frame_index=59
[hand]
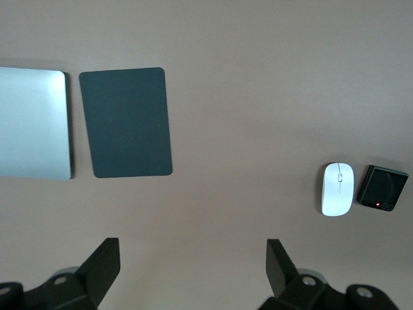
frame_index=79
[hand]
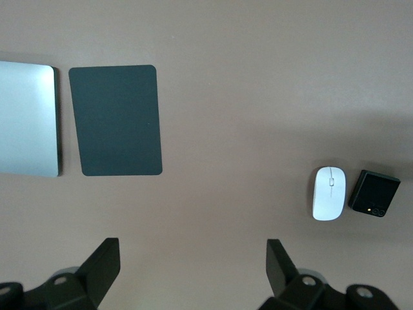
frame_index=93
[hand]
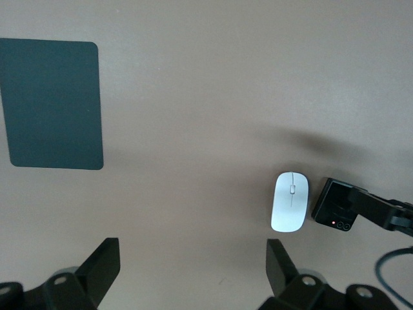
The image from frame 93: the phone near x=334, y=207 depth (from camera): 0.434 m
